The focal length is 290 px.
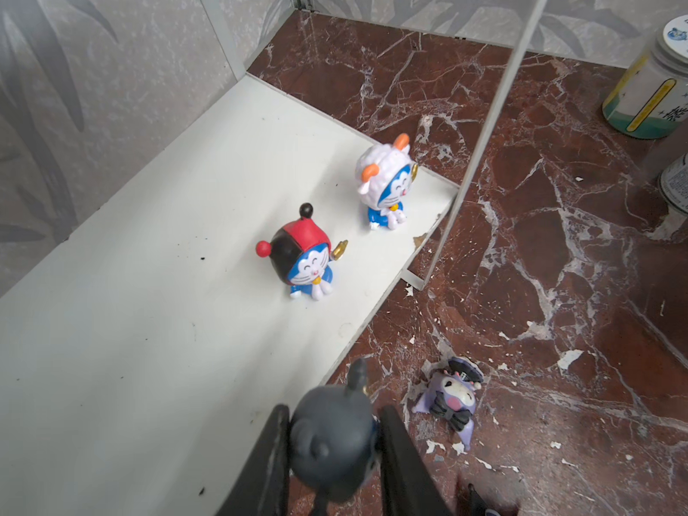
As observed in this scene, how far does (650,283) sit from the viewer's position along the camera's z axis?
0.300 metres

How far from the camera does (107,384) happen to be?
156mm

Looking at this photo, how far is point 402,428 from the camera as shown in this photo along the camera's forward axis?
8.1 cm

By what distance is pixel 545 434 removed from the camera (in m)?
0.262

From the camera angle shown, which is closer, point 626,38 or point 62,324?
point 62,324

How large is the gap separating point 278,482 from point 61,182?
0.467 m

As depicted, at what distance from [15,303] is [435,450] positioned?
0.335m

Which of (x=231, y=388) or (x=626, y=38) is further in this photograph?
(x=626, y=38)

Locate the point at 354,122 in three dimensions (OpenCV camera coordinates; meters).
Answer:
(0.015, -0.188, 0.429)

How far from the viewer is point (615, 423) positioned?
26.0cm

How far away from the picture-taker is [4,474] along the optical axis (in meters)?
0.144

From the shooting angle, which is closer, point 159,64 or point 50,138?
point 50,138

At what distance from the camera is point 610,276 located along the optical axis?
0.306m

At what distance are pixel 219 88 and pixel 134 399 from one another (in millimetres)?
520

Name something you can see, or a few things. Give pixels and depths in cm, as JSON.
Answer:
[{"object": "grey-headed toy", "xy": [329, 446], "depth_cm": 7.8}, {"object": "white-headed toy", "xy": [385, 183], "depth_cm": 13.7}, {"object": "red-black-headed toy", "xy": [306, 263], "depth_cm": 12.9}]

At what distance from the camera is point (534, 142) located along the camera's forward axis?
0.380 metres

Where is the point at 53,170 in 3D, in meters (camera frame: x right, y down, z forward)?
(-0.359, -0.102, 0.348)

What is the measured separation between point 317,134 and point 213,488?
7.90 inches
